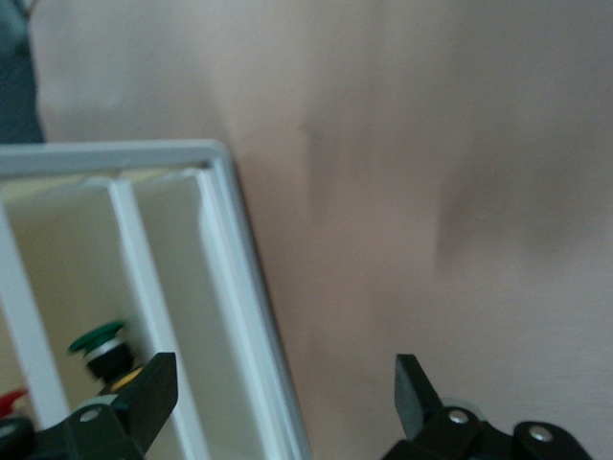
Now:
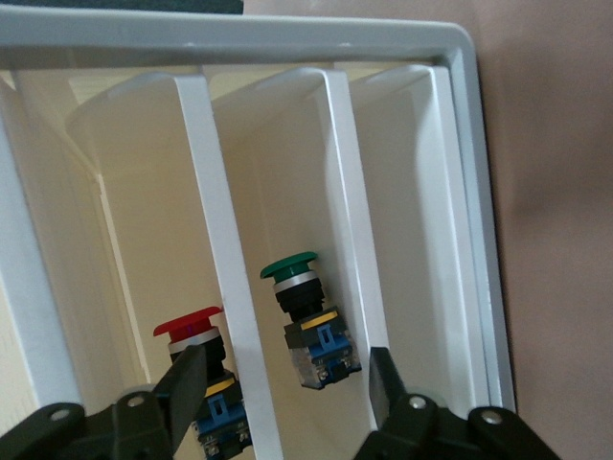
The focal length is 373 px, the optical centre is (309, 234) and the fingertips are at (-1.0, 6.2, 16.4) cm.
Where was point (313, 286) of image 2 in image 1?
[121, 351]
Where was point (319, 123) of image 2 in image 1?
[111, 217]
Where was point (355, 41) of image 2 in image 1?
[133, 158]
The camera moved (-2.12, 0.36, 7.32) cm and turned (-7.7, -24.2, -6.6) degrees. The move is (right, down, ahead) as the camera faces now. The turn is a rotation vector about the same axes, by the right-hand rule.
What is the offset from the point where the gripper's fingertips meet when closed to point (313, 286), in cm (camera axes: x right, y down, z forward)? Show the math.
Match in image 1: (121, 351)
Lens distortion: small, but there's too little parallax to triangulate reliably
Estimated depth ~ 22.5 cm
Right of the camera = (x - centre x) * depth / focal length = (313 - 309) * 22.5 / 373 = 0.2 cm
Down from the camera = (y - centre y) * depth / focal length = (286 - 234) * 22.5 / 373 = 3.1 cm
Offset = (right, down, depth) - fingertips = (0.2, 3.1, 22.5) - (-1.0, 6.2, 16.4) = (1.2, -3.1, 6.1) cm
Between the fingers? no
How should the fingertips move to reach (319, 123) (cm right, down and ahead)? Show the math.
Match in image 1: (111, 217)
Lens distortion: small
Without the rotation = (111, 217) rotated by (7.7, 24.2, 6.6) degrees = (288, 158)
Parallax in y = 158 - 123 = 35 px
Pixels from centre = 158 - 234 = -76 px
Depth = (focal length * move down - pixels from centre * move ahead) / parallax = (373 * 0.36 - (-76) * 7.32) / 35 = (134.28 - (-556.32)) / 35 = 690.6 / 35 = 19.7 cm
Right of the camera = (x - centre x) * depth / focal length = (319 - 309) * 19.7 / 373 = 0.5 cm
Down from the camera = (y - centre y) * depth / focal length = (123 - 234) * 19.7 / 373 = -5.9 cm
Offset = (right, down, depth) - fingertips = (0.5, -5.9, 19.7) - (-1.0, 6.2, 16.4) = (1.5, -12.1, 3.3) cm
Between the fingers? no
